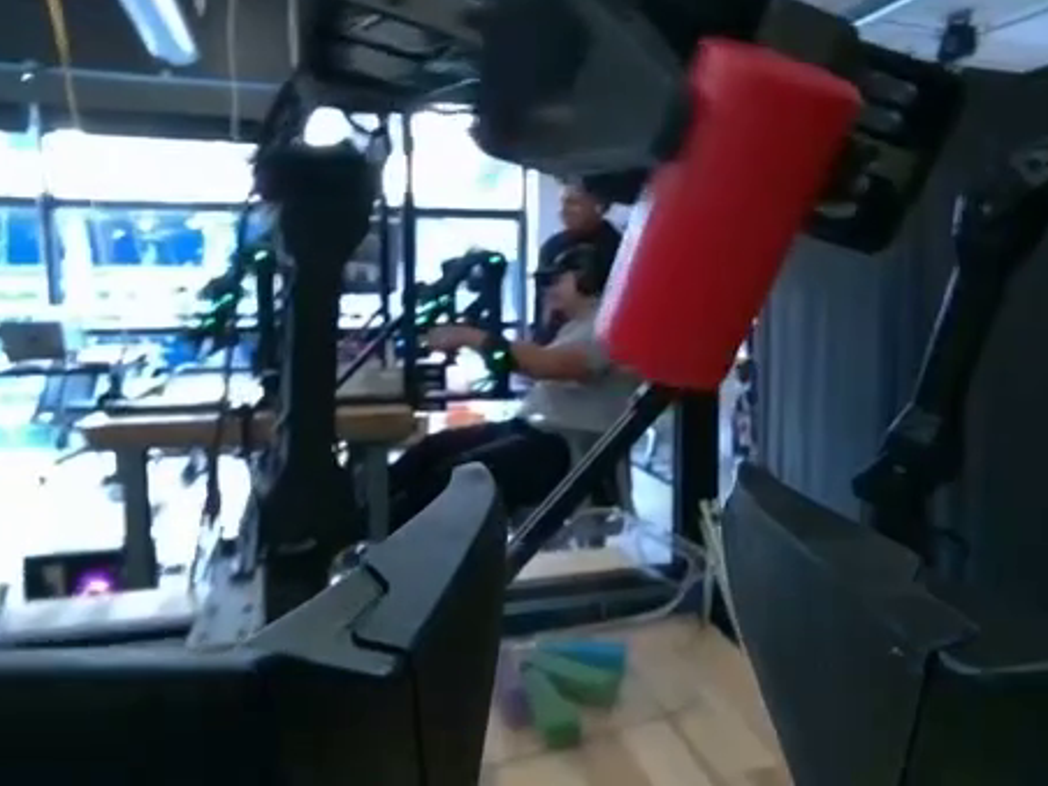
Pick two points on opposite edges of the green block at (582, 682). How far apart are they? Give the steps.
True size ≈ 5.6 cm
Opposite edges: (544, 673), (619, 692)
Size in pixels = √((619 − 544)² + (692 − 673)²) = 77 px
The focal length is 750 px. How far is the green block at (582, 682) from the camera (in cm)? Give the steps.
Distance = focal length × true size / size in pixels = 750 × 5.6 / 77 = 54.5 cm
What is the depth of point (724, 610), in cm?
66.1
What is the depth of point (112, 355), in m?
3.59
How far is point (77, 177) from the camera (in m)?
3.67
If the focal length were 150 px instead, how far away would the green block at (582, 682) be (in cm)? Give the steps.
Distance = focal length × true size / size in pixels = 150 × 5.6 / 77 = 10.9 cm
